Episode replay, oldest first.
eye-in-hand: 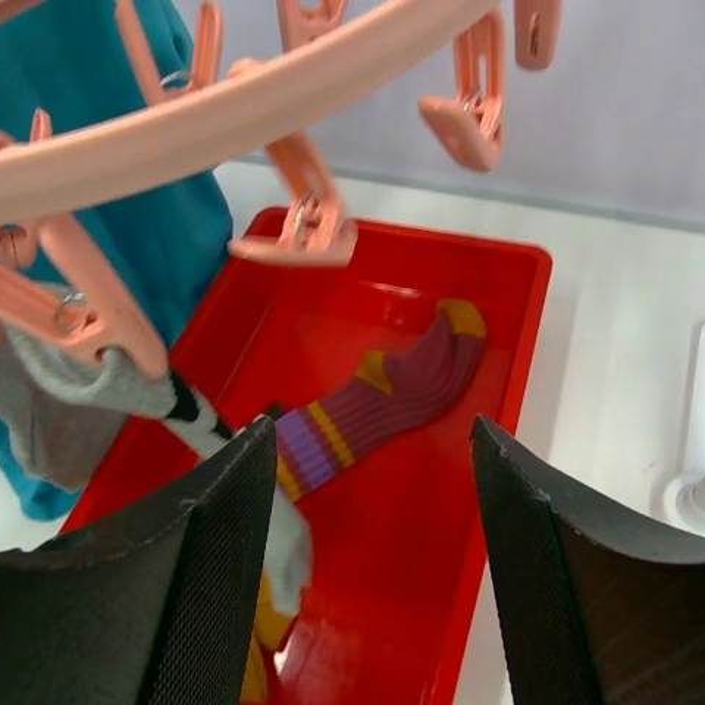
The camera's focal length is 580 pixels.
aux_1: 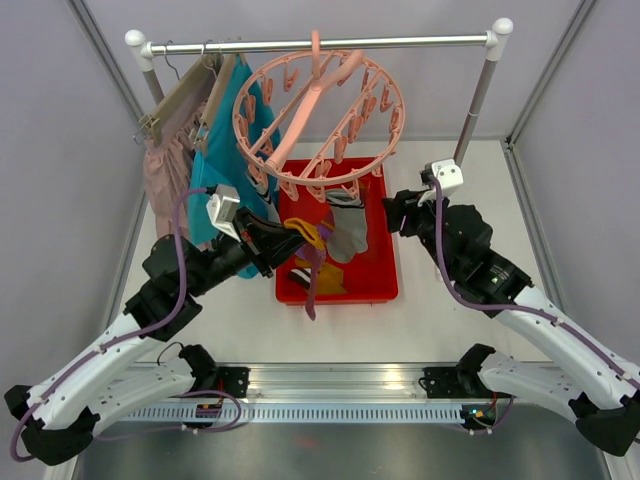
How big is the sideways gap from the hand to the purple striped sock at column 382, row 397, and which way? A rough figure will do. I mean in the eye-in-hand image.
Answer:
right by 6 mm
